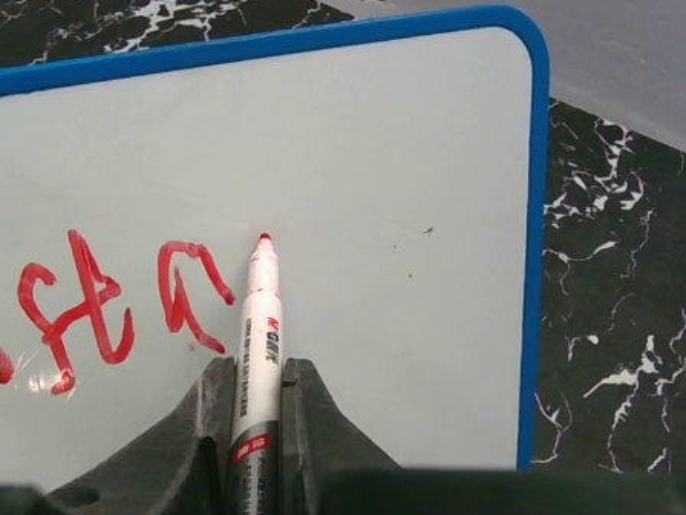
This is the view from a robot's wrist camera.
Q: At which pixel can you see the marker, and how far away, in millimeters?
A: 262,296, 155 mm
